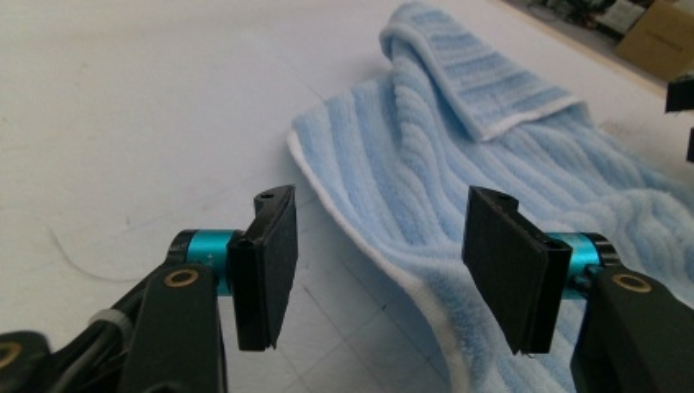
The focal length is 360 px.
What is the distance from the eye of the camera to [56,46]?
0.195 meters

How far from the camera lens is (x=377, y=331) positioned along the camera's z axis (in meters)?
0.129

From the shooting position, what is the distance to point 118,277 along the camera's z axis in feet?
0.400

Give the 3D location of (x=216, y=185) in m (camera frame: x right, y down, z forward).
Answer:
(-0.058, -0.005, 0.157)

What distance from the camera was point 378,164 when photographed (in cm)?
17.9

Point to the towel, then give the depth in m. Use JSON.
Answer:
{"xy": [491, 140], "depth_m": 0.213}

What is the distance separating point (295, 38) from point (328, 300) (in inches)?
8.00

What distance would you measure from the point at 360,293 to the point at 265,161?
0.259ft

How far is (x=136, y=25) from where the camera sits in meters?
0.226

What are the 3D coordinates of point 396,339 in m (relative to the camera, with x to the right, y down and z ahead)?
(0.018, 0.052, 0.129)

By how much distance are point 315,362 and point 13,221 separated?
0.389ft

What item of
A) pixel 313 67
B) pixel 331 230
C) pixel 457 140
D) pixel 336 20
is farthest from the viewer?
pixel 336 20

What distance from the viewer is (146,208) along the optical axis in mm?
142

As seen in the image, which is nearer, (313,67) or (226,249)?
(226,249)

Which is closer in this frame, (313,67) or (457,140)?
(457,140)

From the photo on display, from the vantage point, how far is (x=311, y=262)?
142mm

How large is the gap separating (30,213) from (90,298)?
4.5 centimetres

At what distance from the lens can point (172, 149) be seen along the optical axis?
16.5cm
